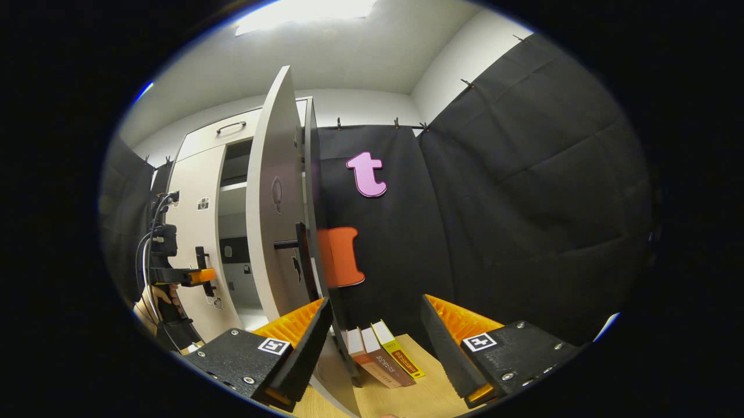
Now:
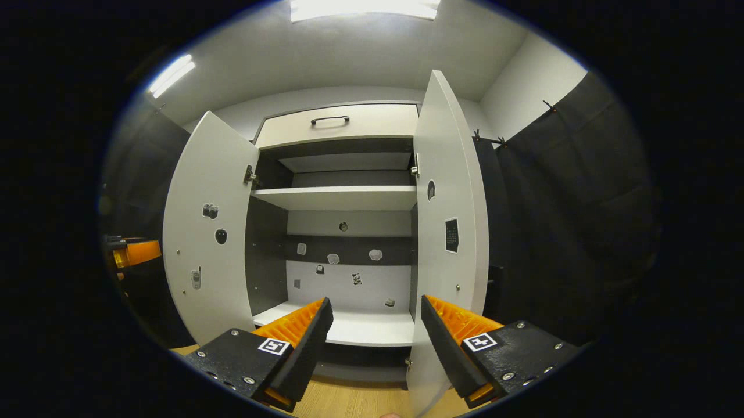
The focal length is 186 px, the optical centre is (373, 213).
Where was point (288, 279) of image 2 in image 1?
hidden
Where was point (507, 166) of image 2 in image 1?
[429, 149]
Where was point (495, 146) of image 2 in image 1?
[417, 132]
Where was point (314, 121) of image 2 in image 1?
[219, 130]
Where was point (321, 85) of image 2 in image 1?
[254, 93]
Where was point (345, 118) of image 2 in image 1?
[242, 123]
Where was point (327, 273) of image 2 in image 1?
[253, 272]
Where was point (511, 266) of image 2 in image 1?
[447, 247]
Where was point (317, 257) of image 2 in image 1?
[241, 257]
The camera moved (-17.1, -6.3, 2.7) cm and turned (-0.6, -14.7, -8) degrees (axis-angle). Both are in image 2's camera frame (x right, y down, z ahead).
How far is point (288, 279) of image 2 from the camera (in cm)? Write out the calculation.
Match in image 1: hidden, so can't triangulate
Estimated depth ≈ 70.6 cm
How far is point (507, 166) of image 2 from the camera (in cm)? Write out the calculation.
Match in image 1: (429, 149)
Lens distortion: too large to triangulate
Estimated depth ≈ 94.6 cm
